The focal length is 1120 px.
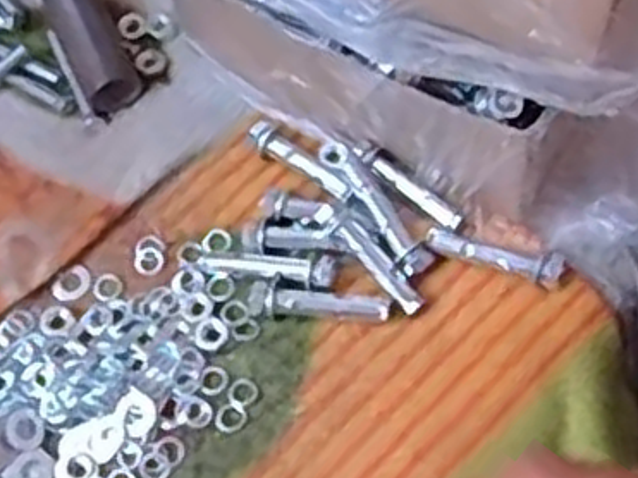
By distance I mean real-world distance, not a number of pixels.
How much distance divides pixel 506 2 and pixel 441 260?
0.13 metres

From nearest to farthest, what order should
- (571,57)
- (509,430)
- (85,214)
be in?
(571,57) → (509,430) → (85,214)

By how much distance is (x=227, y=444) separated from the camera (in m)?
0.44

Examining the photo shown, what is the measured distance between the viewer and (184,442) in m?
0.44

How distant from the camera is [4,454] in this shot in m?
0.44

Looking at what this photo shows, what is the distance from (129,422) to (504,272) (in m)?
0.16

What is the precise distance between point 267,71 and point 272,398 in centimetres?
13.7

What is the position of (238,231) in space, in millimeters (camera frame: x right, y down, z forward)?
(-34, -3, 478)

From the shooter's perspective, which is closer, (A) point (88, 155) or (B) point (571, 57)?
(B) point (571, 57)

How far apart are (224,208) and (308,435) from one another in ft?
0.35

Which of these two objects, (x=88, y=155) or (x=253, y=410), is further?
(x=88, y=155)

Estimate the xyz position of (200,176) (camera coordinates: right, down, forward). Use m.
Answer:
(-0.052, -0.028, 0.494)

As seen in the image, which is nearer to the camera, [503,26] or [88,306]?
[503,26]

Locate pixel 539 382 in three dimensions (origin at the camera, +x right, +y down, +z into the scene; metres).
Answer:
(0.088, 0.057, 0.446)

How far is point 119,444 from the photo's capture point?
0.44m

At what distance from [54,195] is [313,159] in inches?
4.50

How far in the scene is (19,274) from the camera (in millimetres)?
474

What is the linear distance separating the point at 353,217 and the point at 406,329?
0.174ft

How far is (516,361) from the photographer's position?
448 millimetres

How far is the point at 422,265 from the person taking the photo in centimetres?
46.3

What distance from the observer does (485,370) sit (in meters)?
0.45

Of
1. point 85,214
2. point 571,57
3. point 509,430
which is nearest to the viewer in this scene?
point 571,57

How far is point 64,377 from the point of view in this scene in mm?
452
